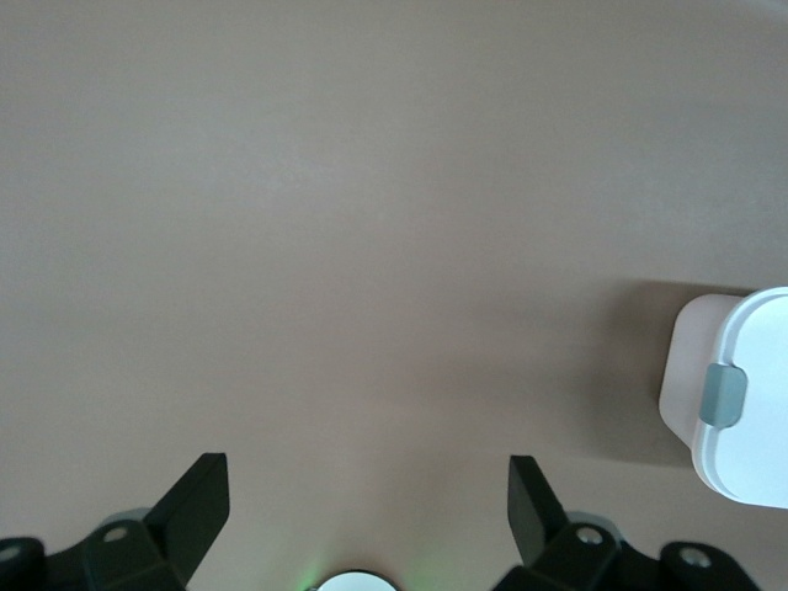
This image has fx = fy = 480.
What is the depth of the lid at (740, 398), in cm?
52.8
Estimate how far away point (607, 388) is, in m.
0.657
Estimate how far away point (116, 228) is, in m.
0.645
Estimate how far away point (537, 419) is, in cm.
66.7
